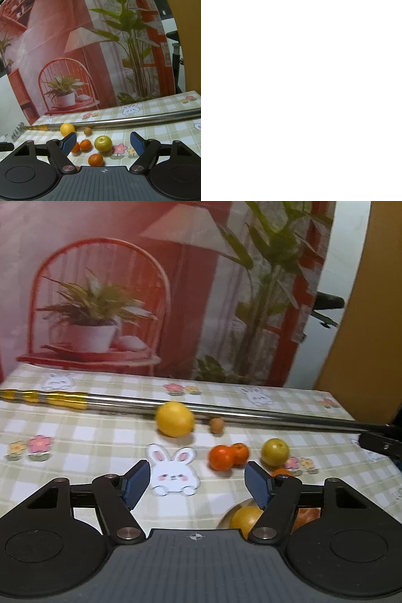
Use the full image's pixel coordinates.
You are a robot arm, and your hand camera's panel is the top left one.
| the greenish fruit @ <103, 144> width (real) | 4.6 centimetres |
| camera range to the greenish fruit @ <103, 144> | 28.5 centimetres |
